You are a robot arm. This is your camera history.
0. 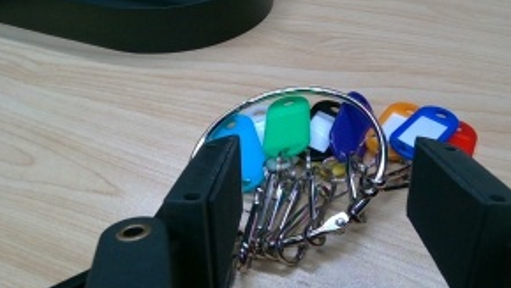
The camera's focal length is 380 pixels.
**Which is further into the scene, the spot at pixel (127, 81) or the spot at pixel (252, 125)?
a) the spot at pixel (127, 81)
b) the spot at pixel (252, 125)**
a

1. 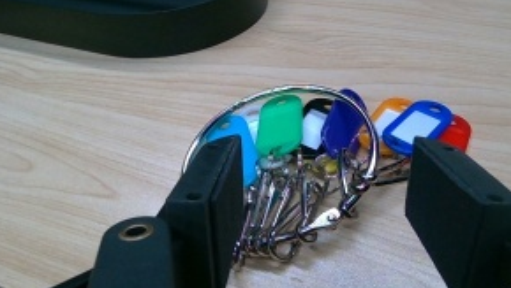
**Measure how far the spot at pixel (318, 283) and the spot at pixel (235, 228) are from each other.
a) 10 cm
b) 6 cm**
b

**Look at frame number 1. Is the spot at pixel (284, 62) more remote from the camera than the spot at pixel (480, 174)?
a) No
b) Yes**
b

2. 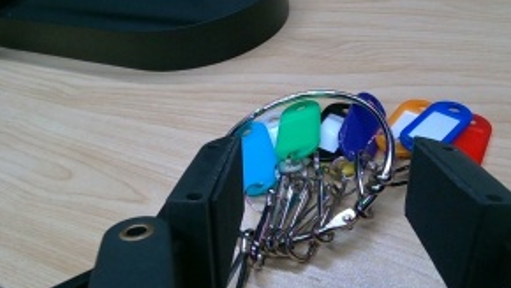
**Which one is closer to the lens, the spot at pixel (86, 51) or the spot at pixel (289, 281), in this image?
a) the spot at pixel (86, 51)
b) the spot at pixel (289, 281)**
b

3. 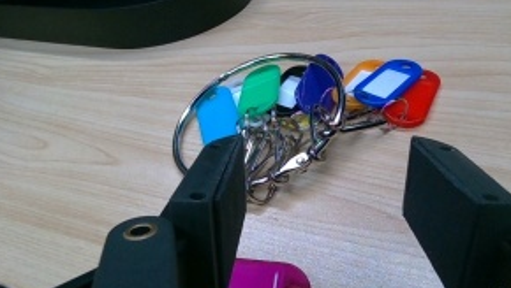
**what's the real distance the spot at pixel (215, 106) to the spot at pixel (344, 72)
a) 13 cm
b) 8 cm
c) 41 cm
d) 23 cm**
b

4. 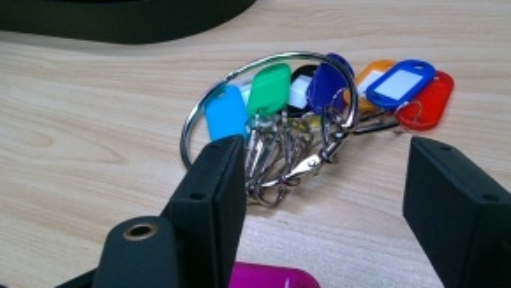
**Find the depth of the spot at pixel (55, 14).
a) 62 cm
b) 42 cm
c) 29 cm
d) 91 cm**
c

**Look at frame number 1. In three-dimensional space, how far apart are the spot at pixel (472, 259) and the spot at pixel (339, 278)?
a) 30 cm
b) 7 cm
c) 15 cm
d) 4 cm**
b

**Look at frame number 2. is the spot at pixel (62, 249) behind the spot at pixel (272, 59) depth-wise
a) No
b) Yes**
a

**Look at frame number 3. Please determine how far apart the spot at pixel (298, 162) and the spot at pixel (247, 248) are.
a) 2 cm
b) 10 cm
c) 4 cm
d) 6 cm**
c

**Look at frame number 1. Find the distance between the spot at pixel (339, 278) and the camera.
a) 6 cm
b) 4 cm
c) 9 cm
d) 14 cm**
d

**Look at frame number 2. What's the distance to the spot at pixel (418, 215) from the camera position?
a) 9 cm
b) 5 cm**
a

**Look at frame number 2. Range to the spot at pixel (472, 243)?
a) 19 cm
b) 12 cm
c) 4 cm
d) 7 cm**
d

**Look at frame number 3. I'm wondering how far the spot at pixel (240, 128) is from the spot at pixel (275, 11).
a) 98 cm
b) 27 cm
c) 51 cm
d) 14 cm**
d

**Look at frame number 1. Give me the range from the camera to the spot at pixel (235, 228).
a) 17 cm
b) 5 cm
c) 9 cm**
c

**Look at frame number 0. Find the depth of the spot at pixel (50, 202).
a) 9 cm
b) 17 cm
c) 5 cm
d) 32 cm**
b

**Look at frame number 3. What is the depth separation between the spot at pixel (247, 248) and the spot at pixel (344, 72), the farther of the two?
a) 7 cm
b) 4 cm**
a

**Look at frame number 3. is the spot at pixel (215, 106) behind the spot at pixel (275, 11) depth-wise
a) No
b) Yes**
a

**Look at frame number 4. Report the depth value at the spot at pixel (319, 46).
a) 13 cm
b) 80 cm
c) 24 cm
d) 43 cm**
c

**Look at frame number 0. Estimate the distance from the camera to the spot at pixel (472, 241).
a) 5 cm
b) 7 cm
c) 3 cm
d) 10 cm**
b

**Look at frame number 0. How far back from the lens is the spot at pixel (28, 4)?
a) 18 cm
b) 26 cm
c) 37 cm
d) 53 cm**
b

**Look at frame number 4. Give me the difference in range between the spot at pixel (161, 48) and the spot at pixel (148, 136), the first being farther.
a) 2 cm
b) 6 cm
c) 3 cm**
b

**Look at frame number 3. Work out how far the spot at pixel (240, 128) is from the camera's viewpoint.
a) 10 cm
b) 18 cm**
b

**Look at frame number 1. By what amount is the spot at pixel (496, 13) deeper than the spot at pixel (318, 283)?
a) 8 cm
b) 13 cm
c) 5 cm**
b

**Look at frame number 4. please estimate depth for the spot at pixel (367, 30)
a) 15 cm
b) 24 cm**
b

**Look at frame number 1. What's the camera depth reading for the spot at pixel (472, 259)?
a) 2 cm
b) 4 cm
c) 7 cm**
c

